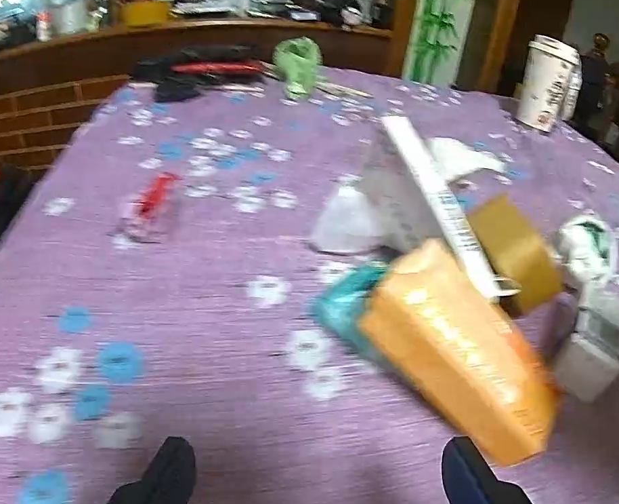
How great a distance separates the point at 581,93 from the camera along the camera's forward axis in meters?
2.444

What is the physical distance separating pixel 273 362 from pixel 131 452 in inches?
3.22

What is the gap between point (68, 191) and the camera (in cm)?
31.5

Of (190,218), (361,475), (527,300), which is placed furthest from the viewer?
(190,218)

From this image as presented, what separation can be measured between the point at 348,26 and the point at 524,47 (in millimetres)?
4264

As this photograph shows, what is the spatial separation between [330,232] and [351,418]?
12.3 centimetres

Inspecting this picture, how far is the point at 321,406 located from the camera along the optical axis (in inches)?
7.17

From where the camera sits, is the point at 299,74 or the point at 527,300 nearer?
the point at 527,300

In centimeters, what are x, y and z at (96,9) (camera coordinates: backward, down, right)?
(-80.8, -62.9, -51.4)

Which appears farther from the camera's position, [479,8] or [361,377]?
[479,8]

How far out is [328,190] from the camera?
0.350m

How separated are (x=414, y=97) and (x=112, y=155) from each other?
525 mm

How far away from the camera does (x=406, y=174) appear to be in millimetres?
221

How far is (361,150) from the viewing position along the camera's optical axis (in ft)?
1.421

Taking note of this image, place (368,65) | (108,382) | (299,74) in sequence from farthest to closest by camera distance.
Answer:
(368,65) → (299,74) → (108,382)

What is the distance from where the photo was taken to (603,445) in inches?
6.75

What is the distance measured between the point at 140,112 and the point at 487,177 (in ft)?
1.371

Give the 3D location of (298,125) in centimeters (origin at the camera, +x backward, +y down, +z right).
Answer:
(-47.5, -15.0, -1.3)

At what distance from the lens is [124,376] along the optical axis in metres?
0.181

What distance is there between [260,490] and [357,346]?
90 mm

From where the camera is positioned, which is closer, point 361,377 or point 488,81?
point 361,377

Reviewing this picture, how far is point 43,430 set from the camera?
148 mm

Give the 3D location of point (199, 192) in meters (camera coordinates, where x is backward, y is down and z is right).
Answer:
(-0.327, -0.049, -0.088)
